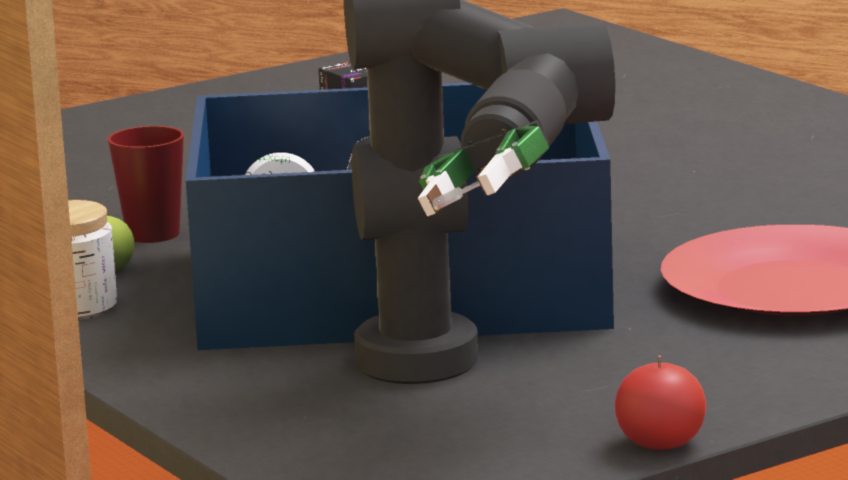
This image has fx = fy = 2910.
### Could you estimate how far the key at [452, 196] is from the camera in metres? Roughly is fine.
2.4 metres

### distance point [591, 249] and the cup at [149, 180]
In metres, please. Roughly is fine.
0.5 metres

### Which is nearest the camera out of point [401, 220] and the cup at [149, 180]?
point [401, 220]

